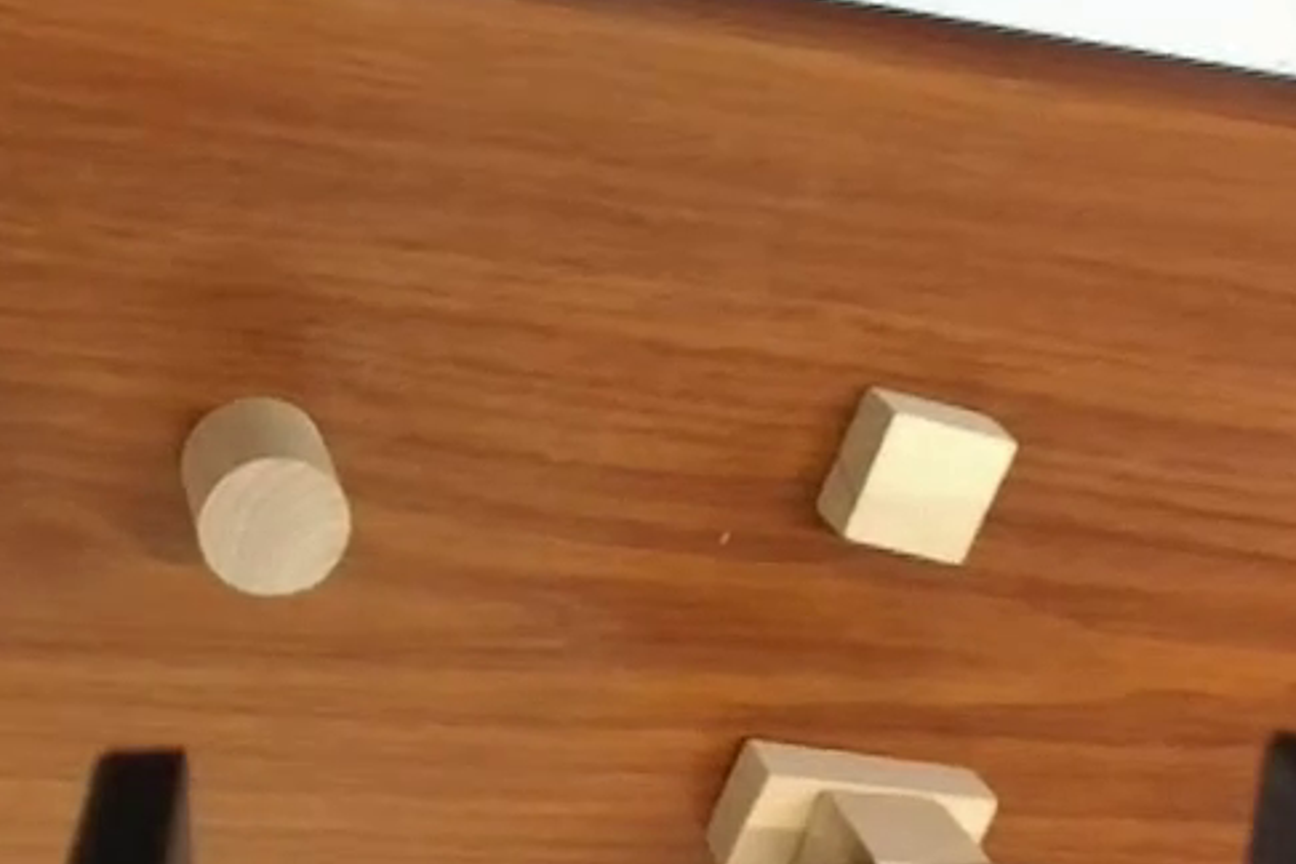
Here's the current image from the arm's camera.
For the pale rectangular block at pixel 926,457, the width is 3.4 cm.
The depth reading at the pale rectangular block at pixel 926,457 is 40.1 cm.
